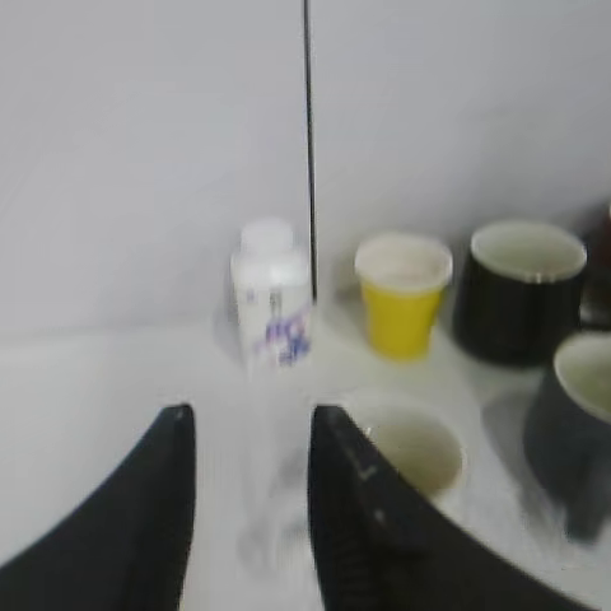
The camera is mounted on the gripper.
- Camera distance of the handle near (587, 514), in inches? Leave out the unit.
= 13.6
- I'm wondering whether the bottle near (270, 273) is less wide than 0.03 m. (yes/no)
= no
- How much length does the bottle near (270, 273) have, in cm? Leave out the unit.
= 12.1
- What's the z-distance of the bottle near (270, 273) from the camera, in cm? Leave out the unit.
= 46.2
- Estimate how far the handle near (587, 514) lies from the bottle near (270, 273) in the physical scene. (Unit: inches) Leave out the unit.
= 9.6
